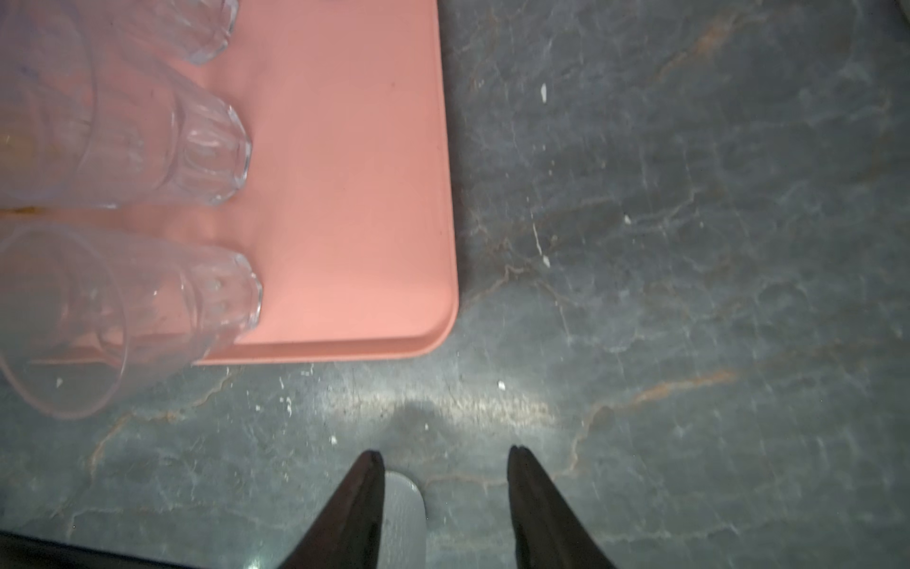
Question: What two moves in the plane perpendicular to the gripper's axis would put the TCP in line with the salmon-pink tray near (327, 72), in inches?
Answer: left: 2.8 in / up: 4.2 in

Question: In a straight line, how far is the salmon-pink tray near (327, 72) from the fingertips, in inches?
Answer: 8.5 in

